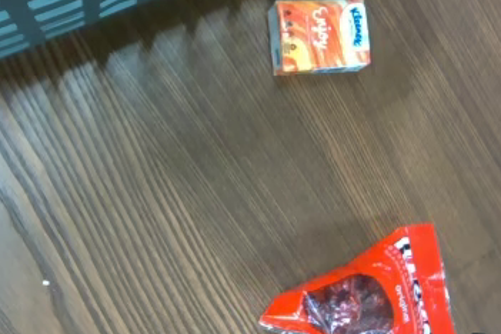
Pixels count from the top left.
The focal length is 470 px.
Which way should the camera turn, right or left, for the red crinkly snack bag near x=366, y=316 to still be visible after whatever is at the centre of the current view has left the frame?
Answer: right
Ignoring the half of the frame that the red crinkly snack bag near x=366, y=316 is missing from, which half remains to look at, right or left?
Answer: right
